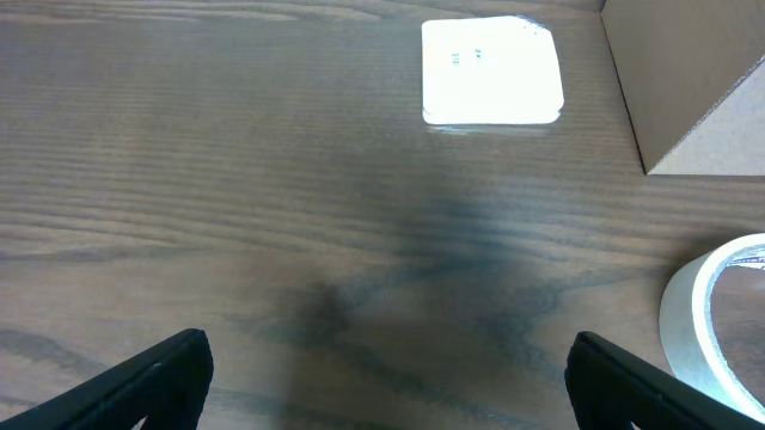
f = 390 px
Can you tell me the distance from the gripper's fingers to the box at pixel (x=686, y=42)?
around 0.206 meters
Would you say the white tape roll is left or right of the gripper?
right
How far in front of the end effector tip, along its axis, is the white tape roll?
around 0.037 meters
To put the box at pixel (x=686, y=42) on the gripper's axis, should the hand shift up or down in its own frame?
up
